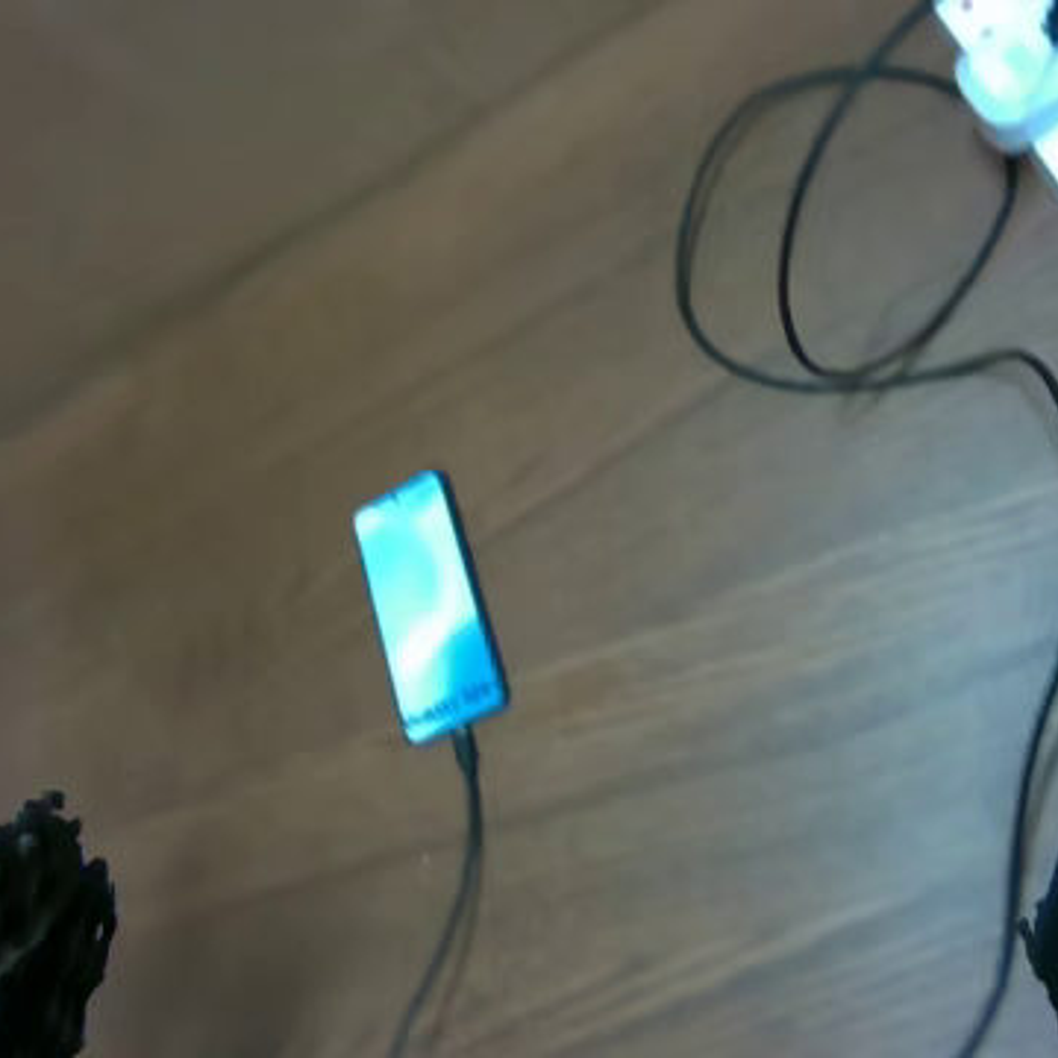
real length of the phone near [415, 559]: 6.2 in
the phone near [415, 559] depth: 23.5 in
